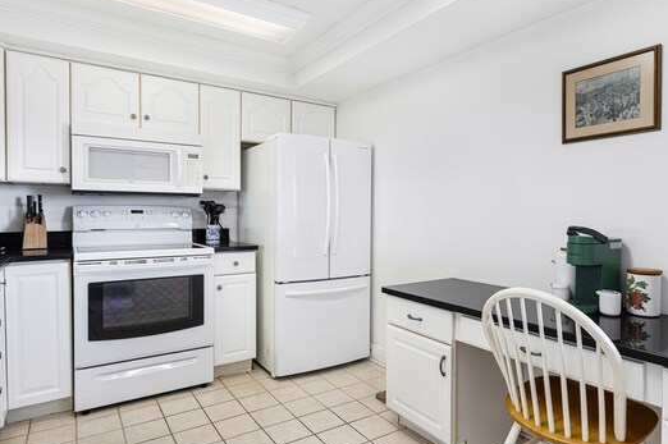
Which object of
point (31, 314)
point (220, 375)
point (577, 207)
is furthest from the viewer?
point (220, 375)

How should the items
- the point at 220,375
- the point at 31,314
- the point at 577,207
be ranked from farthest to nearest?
1. the point at 220,375
2. the point at 31,314
3. the point at 577,207

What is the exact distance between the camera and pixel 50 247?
9.85 feet

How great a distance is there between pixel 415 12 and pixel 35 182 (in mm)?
2600

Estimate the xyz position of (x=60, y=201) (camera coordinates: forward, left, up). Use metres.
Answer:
(3.11, 1.99, 0.15)

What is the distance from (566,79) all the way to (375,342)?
7.78 feet

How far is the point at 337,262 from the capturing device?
3278 mm

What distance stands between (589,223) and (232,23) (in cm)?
244

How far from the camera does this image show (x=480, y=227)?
2538 millimetres

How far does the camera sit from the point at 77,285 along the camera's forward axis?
2.55 m

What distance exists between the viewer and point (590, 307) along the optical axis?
1767mm

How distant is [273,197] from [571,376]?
2.20m

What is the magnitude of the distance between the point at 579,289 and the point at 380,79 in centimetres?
215

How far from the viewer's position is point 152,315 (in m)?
2.77

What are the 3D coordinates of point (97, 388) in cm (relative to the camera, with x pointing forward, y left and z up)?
(261, 145, -102)

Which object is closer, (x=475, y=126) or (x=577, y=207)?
(x=577, y=207)

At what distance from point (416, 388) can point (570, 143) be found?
1480 millimetres

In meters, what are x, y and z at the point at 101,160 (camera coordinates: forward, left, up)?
(2.90, 1.58, 0.42)

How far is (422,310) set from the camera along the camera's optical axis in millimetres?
2127

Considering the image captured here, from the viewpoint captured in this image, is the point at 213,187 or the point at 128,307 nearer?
the point at 128,307

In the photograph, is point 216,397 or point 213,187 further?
point 213,187

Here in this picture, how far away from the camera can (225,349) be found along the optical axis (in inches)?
123

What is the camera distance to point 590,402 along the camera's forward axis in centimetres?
166
